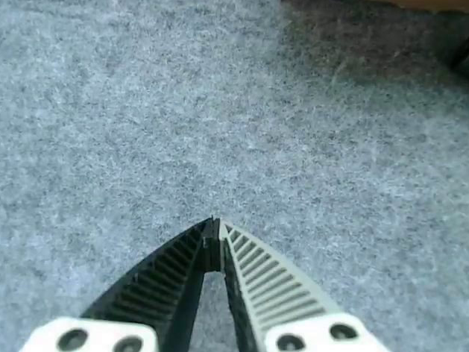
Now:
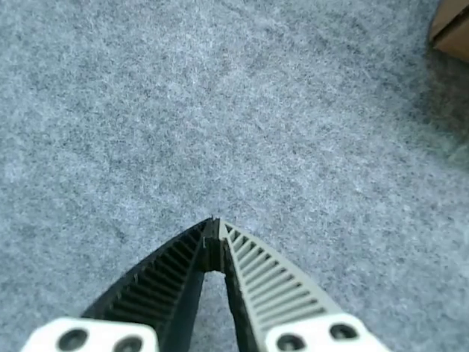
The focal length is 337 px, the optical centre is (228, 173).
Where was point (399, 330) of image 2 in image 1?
[339, 269]
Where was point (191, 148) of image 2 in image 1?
[79, 166]
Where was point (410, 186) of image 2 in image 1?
[305, 125]
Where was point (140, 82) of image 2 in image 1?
[9, 120]
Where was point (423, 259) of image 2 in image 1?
[342, 192]
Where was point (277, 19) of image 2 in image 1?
[120, 10]
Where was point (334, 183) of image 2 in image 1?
[228, 149]
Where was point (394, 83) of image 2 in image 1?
[256, 29]
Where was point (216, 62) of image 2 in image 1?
[74, 73]
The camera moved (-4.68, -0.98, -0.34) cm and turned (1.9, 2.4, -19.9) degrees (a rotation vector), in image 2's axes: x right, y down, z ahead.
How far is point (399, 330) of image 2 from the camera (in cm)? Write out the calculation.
Match in image 1: (339, 269)
Lens distortion: small
Corrected for the turn = (339, 269) rotated by (-1.9, -2.4, 19.9) degrees = (284, 310)
Shift in x = 284 - 399 = -115 px
Pixels from centre = 284 - 228 = 56 px
Depth = (focal length * move right - pixels from centre * move ahead) / shift = (337 * (-4.68) - 56 * (-0.34)) / (-115) = (-1577.16 - (-19.04)) / (-115) = -1558.12 / (-115) = 13.5 cm
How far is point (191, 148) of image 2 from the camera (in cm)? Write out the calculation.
Match in image 1: (79, 166)
Lens distortion: small
Corrected for the turn = (79, 166) rotated by (-1.9, -2.4, 19.9) degrees = (72, 123)
Shift in x = 72 - 191 = -119 px
Pixels from centre = 72 - 228 = -156 px
Depth = (focal length * move right - pixels from centre * move ahead) / shift = (337 * (-4.68) - (-156) * (-0.34)) / (-119) = (-1577.16 - 53.04) / (-119) = -1630.2 / (-119) = 13.7 cm
